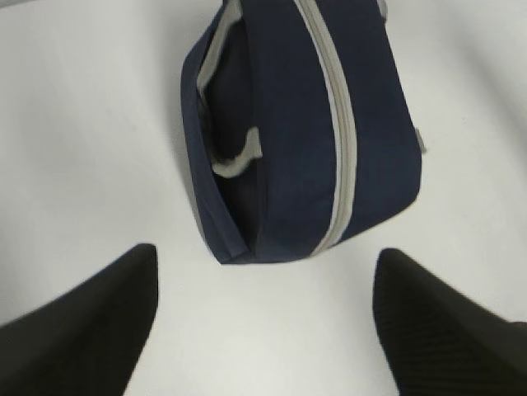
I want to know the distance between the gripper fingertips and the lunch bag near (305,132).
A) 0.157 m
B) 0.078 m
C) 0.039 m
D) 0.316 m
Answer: A
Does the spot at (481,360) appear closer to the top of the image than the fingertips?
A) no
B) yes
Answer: A
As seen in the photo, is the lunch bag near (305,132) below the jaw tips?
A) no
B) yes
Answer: A
